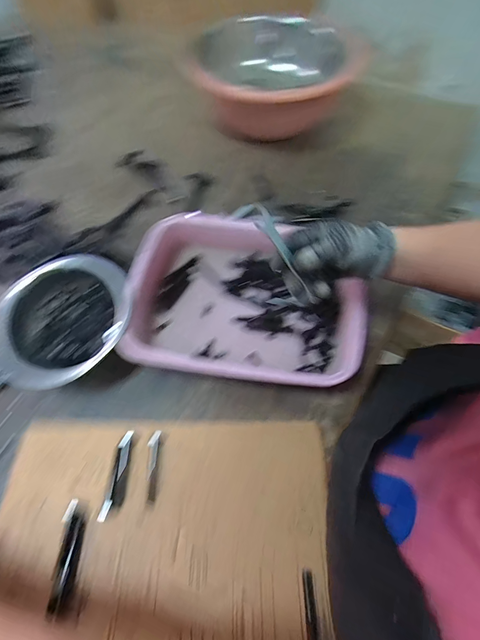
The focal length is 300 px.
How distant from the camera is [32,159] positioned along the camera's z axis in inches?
25.91

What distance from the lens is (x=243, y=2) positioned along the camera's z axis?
40.32 inches

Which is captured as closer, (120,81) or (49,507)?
(49,507)

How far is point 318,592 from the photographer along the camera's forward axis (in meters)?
0.31

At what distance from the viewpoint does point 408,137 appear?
0.83 meters

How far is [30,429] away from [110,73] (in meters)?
1.12

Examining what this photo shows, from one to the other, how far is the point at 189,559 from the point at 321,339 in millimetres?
313

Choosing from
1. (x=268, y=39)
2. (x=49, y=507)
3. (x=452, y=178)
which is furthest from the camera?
(x=452, y=178)

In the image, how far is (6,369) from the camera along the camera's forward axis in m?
0.38

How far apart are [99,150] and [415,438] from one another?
75.6 cm

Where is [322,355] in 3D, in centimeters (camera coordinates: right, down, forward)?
(11.9, 5.1, 43.3)

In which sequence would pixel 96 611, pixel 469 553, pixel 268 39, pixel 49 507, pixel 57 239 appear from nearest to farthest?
pixel 469 553
pixel 96 611
pixel 49 507
pixel 57 239
pixel 268 39

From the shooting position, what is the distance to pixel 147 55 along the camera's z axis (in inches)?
37.48

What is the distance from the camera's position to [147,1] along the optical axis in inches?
42.56

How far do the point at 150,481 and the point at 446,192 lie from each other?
1111 mm

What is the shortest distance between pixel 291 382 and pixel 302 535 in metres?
0.17

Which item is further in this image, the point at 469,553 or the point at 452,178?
the point at 452,178

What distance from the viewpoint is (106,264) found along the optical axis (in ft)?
1.41

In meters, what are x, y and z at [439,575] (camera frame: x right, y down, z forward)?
(0.107, 0.137, 0.161)

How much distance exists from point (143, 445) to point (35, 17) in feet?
6.17

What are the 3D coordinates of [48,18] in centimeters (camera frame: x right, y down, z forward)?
(-82.0, -129.0, 127.5)

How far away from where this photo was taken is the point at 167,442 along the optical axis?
1.242 ft

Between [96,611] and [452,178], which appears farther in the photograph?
[452,178]
